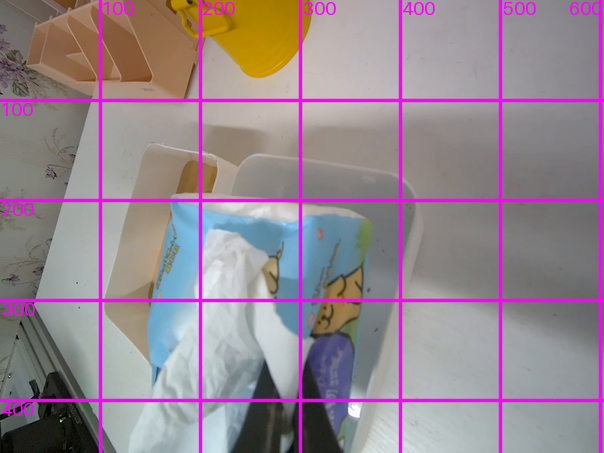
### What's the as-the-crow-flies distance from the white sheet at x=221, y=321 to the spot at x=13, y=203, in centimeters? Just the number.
64.1

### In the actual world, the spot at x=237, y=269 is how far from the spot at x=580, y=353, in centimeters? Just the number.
17.7

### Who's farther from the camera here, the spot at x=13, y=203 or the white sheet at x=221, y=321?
spot at x=13, y=203

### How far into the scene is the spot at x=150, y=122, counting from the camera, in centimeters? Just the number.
35.5

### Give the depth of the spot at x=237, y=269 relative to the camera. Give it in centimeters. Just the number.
8.1

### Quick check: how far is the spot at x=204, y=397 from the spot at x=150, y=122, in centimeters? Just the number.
38.8

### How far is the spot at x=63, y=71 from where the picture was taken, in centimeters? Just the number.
37.3

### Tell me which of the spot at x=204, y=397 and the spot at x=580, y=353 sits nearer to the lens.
spot at x=204, y=397

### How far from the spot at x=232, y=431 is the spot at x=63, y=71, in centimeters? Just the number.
54.7

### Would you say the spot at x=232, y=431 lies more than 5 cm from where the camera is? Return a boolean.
True

